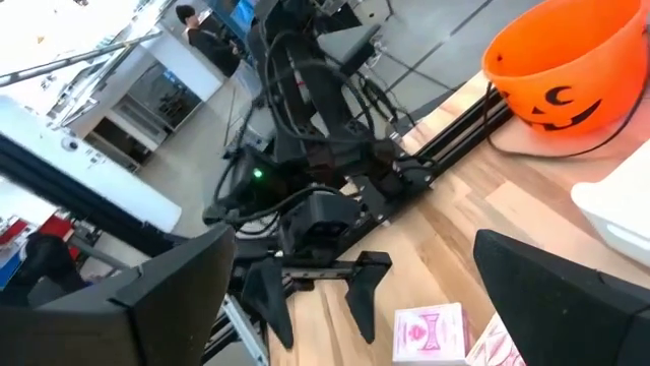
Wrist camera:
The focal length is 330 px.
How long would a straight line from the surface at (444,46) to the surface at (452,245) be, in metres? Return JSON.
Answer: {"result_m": 2.665}
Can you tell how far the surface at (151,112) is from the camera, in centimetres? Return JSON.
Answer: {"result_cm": 528.2}
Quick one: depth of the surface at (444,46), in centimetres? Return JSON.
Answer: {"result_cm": 271.2}
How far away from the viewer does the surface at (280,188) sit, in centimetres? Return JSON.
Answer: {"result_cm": 39.8}
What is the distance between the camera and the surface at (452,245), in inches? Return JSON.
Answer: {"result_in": 19.1}
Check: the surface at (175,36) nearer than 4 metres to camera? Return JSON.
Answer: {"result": false}
